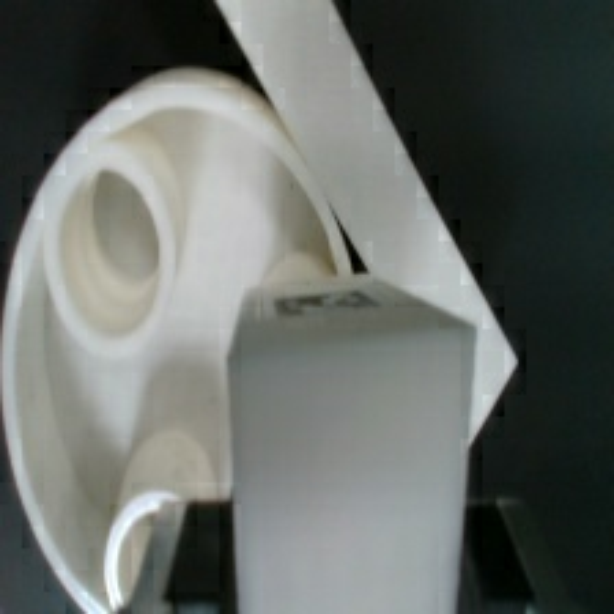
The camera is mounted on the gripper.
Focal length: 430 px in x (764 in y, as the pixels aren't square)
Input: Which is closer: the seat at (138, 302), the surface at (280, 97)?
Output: Looks like the surface at (280, 97).
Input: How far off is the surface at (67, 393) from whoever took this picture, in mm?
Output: The depth is 140 millimetres.
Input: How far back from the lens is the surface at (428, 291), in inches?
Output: 5.0 inches, roughly.
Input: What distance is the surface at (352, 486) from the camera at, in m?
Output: About 0.073 metres from the camera.
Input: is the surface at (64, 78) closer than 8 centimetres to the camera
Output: No
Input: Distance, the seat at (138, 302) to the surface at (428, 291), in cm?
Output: 8.8 centimetres
